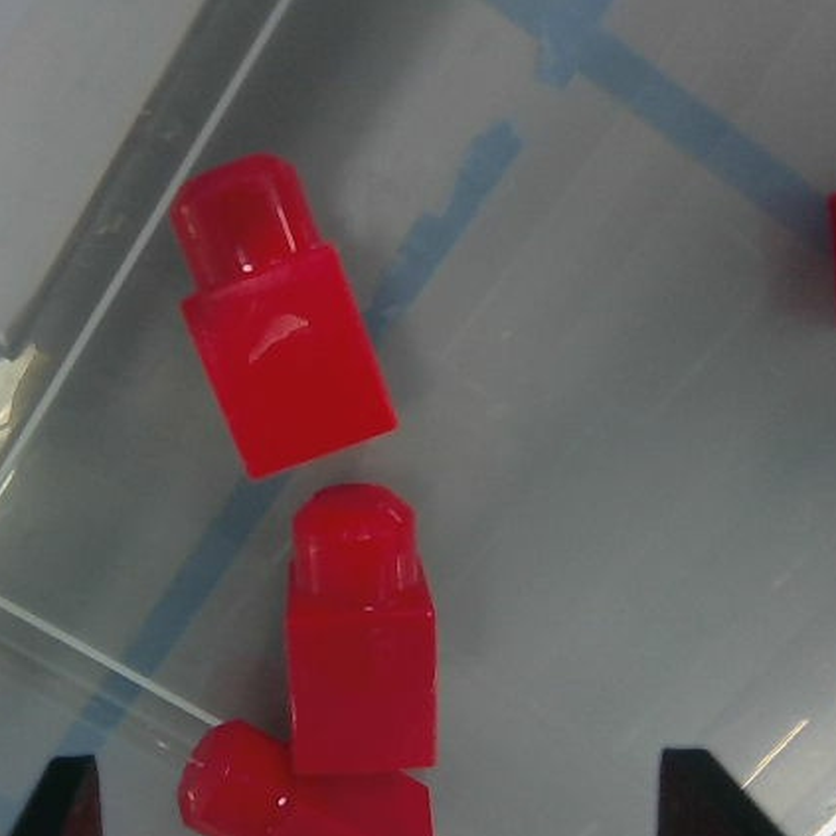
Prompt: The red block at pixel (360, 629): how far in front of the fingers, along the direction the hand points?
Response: About 3.3 centimeters along the axis.

